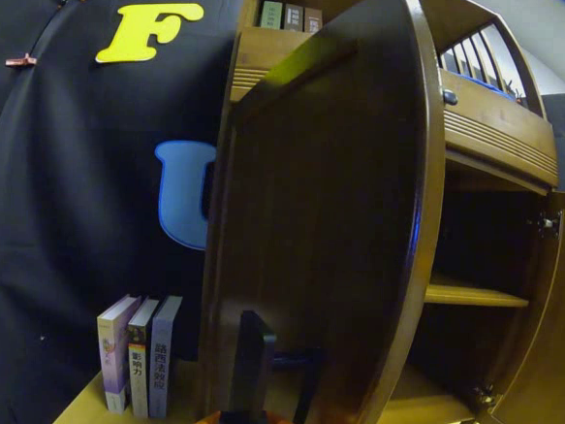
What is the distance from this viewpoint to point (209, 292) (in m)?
0.338

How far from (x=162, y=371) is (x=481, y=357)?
2.081 feet

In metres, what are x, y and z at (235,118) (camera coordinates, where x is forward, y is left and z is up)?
(0.327, 0.047, 0.118)

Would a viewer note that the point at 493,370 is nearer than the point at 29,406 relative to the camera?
Yes

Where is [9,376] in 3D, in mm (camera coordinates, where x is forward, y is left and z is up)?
(519, 811, -515)

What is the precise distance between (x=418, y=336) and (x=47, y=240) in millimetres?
1068

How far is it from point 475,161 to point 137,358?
652 millimetres

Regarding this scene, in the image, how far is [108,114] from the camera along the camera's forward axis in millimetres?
702

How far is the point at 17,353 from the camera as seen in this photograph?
578 mm

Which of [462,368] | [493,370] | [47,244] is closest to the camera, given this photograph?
[493,370]

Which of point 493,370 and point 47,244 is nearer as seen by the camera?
point 493,370

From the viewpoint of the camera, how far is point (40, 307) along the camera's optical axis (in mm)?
636

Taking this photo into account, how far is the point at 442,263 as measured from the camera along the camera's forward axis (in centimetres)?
71.5

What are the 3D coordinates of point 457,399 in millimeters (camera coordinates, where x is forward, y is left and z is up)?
(475, -406, -422)

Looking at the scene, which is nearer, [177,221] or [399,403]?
[399,403]

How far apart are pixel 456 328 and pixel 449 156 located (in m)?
0.464

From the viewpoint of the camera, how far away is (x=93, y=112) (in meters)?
0.691

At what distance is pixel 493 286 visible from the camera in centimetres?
50.3

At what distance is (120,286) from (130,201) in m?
0.260

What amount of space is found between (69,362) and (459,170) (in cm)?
113.0

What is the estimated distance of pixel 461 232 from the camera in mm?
663

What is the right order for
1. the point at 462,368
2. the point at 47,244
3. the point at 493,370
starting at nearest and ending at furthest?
the point at 493,370 < the point at 462,368 < the point at 47,244

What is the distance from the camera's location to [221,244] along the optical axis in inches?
13.05
